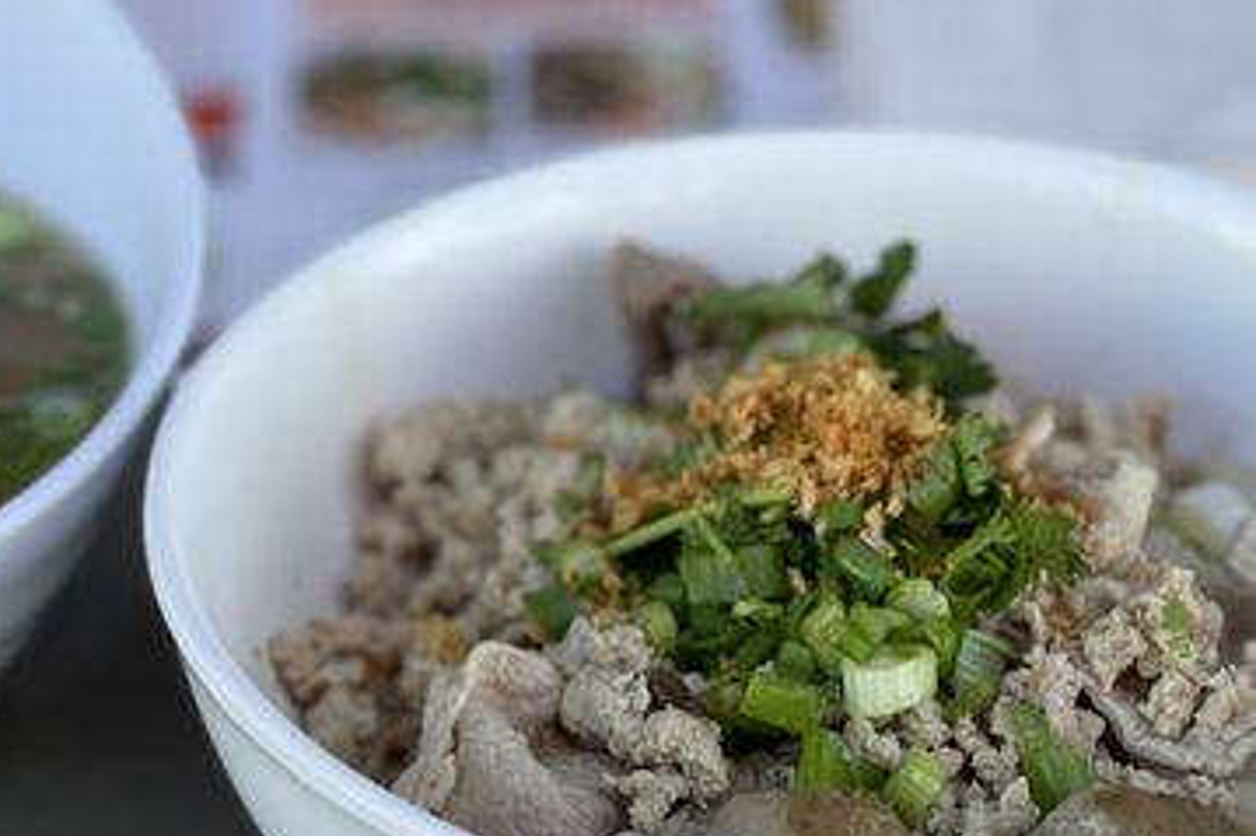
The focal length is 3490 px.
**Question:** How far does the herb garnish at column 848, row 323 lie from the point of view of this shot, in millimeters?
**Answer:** 480 mm.

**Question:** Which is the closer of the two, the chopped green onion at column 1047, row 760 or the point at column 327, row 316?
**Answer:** The chopped green onion at column 1047, row 760.

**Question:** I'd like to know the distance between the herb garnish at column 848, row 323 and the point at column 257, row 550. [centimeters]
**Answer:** 8.9 cm.

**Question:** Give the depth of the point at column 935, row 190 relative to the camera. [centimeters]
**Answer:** 49.1 cm.

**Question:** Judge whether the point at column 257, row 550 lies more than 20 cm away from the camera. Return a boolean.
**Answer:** True

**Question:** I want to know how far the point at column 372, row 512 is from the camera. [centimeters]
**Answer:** 48.6 cm.

